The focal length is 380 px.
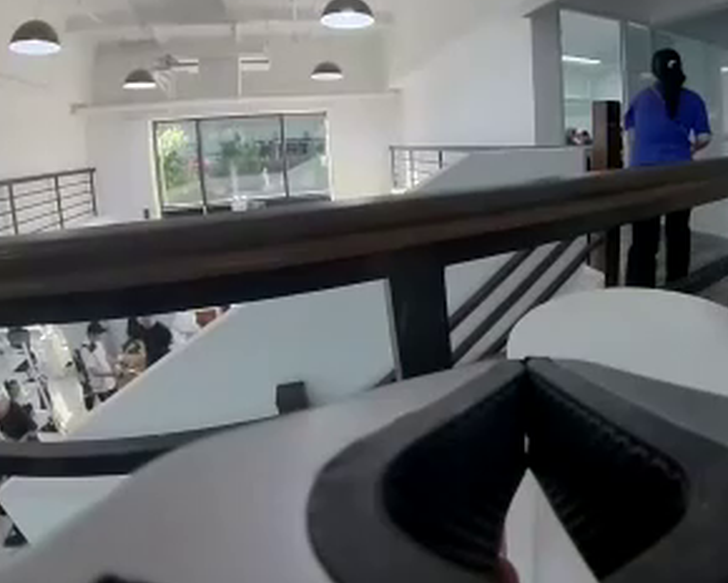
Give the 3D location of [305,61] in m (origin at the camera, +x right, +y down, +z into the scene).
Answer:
(-1.136, -3.416, 5.413)

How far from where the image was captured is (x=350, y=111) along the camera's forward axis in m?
5.725

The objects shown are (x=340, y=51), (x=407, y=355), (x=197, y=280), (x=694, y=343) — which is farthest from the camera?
(x=340, y=51)

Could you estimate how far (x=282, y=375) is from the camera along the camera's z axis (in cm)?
212.9

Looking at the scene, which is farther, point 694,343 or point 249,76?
point 249,76

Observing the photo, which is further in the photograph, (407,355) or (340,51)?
(340,51)

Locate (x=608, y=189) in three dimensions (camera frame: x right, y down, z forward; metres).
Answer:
(0.299, -0.115, 0.392)

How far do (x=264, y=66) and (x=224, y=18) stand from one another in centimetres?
93.0

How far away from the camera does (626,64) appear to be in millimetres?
2706

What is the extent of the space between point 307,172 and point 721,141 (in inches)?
224.42

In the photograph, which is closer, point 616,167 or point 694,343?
point 694,343

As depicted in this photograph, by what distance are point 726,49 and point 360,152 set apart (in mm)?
5295

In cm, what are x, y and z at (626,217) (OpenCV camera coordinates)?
(34.1, -8.3, 41.6)

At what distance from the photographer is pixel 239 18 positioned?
196.08 inches

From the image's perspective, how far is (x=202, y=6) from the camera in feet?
15.408

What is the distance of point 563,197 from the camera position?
0.384 metres

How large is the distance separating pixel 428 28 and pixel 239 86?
10.056ft

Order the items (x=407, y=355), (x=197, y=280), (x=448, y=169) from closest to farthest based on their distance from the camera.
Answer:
(x=197, y=280), (x=407, y=355), (x=448, y=169)

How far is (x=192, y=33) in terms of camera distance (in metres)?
5.231

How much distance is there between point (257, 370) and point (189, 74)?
5.331 m

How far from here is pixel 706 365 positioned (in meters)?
0.129

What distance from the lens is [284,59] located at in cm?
538.2

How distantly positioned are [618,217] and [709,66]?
379.8 centimetres
